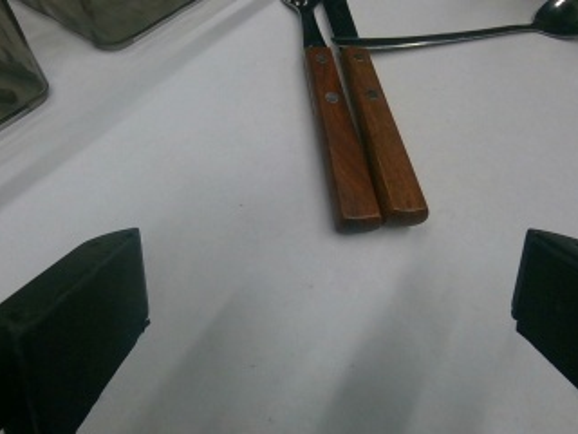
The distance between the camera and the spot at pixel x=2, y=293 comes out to 0.12 m.
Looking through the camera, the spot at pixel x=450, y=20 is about 0.23 m away.
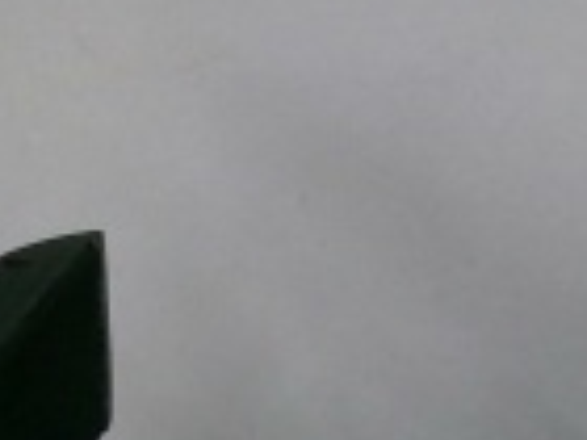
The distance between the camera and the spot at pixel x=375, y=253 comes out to 0.14 m.
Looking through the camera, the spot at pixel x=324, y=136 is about 0.16 m away.
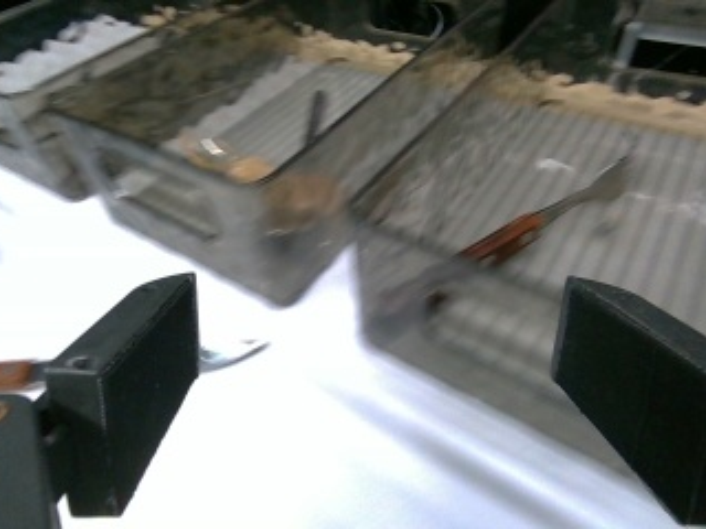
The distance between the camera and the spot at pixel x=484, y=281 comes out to 0.15 m.
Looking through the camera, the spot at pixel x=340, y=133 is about 0.21 m away.
